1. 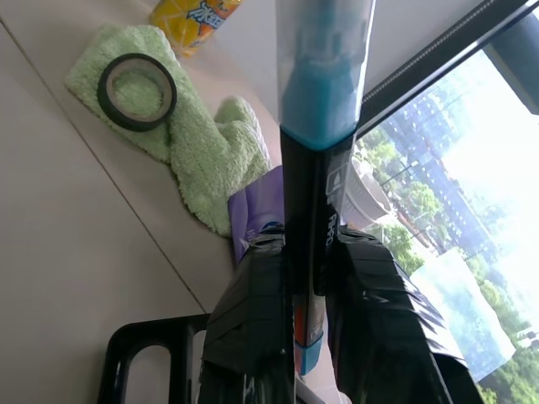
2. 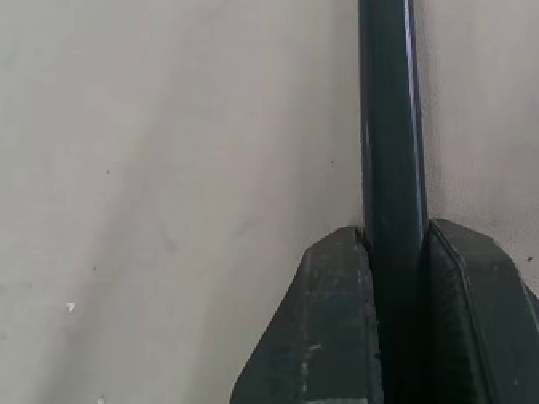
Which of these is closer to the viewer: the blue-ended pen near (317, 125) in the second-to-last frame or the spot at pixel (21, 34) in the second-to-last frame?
the blue-ended pen near (317, 125) in the second-to-last frame
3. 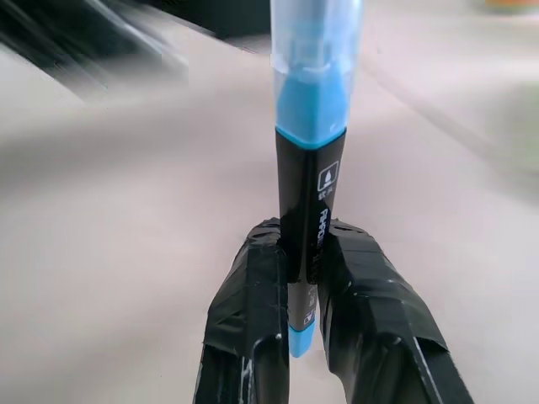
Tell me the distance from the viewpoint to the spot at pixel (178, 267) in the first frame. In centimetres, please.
23.1 centimetres
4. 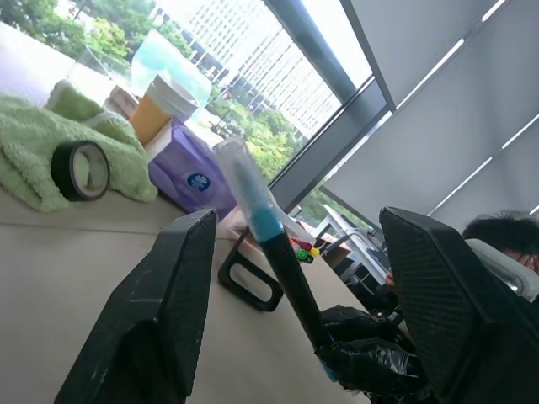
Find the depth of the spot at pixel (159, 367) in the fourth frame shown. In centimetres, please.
6.3 centimetres
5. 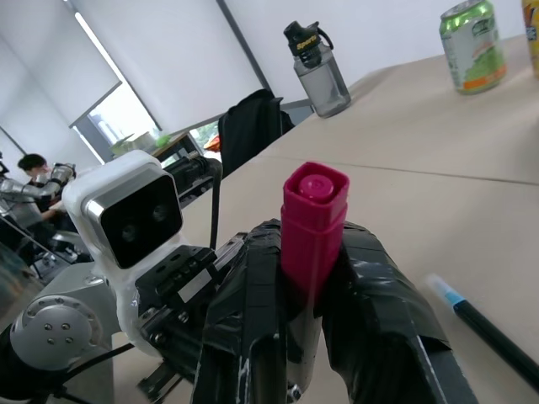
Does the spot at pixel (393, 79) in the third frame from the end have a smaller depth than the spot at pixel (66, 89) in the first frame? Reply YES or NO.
NO
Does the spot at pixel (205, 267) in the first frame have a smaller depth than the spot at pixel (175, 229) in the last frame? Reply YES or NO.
NO
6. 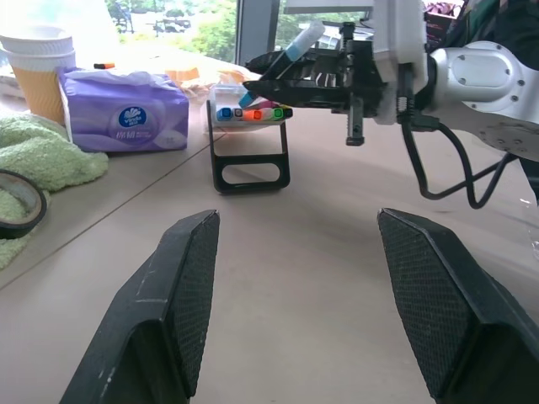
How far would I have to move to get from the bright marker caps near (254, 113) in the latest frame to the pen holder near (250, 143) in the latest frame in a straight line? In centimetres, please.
8.6 centimetres
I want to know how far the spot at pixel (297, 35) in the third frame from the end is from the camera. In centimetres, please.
96.6 centimetres
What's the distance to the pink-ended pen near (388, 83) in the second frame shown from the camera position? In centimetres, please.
10.3 centimetres
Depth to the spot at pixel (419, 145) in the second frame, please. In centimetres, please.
9.8 centimetres
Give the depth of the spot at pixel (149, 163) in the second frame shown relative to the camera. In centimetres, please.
11.1 centimetres
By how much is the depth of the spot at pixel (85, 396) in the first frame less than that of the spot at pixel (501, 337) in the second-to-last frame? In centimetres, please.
3.4 centimetres
